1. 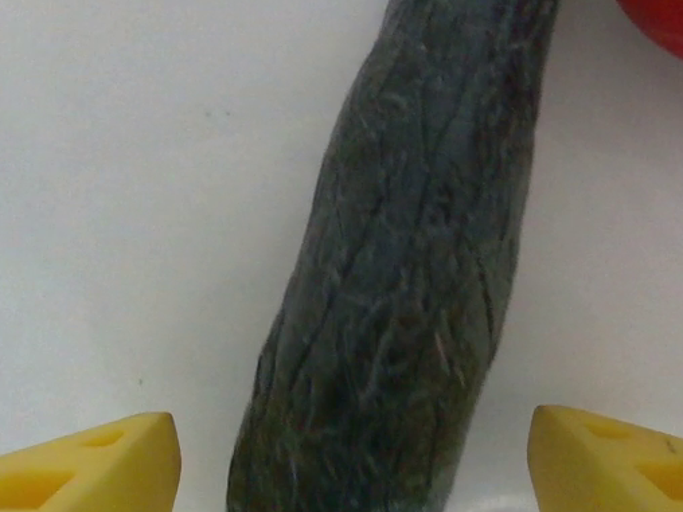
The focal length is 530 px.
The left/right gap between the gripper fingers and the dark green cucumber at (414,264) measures 7 mm right.
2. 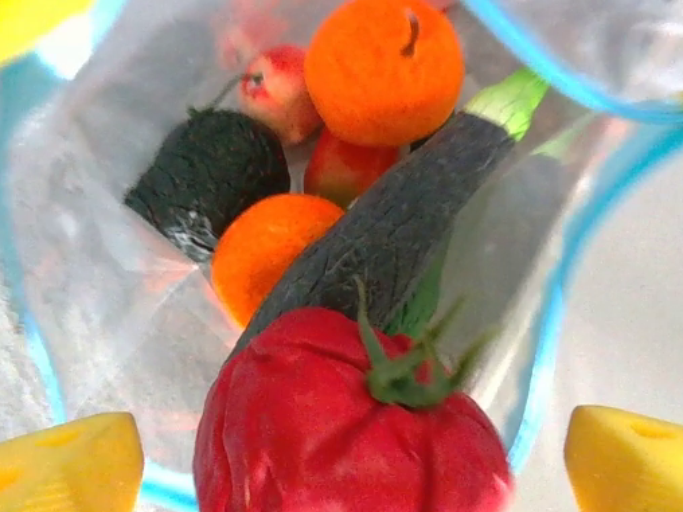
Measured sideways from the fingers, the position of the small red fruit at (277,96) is 32 mm left.
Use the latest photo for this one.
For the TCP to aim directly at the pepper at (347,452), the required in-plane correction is 1 mm left and 11 mm down.
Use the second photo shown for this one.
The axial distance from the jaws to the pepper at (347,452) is 6 mm.
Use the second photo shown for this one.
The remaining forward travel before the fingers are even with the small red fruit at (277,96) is 167 mm.
